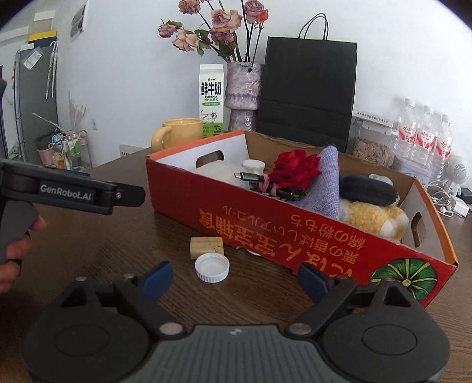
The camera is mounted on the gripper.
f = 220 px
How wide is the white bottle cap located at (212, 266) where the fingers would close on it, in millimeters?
30 mm
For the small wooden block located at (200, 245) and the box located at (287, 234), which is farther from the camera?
the small wooden block
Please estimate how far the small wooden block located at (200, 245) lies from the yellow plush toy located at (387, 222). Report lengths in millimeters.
177 mm
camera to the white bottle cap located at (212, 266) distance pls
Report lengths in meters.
0.187 m
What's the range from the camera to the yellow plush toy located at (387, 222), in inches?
6.6 in
